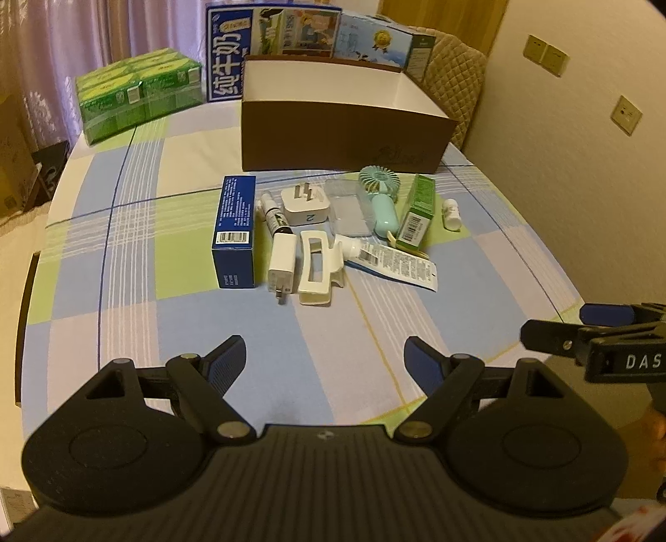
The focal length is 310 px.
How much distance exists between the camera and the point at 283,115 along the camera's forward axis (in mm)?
385

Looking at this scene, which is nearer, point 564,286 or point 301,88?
point 564,286

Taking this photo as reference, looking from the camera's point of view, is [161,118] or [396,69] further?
[396,69]

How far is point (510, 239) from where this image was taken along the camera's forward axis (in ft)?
1.480

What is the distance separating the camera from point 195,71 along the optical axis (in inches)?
19.61

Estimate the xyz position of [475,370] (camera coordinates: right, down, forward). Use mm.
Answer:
(46, 32, 85)

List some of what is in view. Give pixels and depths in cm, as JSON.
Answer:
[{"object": "small white bottle", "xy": [451, 214], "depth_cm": 42.4}, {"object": "open brown box", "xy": [341, 133], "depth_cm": 42.6}, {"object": "green box", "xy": [416, 212], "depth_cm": 34.1}, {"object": "white charger", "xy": [282, 263], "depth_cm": 30.7}, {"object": "mint hand fan", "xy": [381, 195], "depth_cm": 42.1}, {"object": "white tube", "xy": [389, 260], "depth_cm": 36.8}]

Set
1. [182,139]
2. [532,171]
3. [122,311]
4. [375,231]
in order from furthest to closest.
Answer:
[532,171]
[182,139]
[375,231]
[122,311]

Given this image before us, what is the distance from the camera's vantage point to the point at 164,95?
48.7 centimetres

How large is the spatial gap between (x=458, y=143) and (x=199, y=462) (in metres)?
1.220

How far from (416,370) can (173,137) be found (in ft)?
1.831

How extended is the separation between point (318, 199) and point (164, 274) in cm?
21.3

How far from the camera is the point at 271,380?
273 millimetres

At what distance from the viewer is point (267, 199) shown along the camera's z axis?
1.307 ft

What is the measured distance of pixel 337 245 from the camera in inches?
13.56

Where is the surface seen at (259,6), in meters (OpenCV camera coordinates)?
(-0.129, -0.498, 0.434)

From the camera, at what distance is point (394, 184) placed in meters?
0.433

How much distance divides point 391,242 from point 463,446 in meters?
0.348
